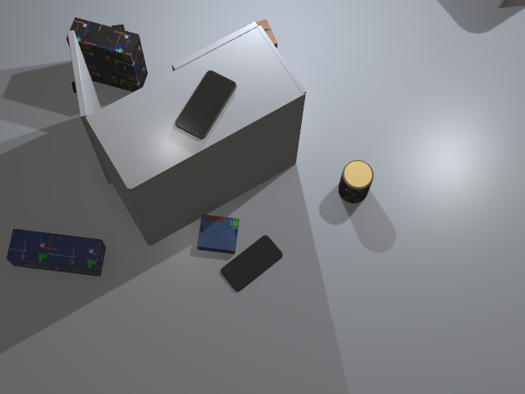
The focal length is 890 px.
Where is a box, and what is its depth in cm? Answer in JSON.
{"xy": [217, 234], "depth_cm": 212.5}
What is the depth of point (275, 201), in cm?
218.6
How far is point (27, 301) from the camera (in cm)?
209.2
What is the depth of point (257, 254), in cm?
213.1
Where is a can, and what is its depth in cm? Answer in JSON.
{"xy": [355, 181], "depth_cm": 209.0}
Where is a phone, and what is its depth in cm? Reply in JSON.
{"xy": [206, 104], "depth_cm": 182.6}
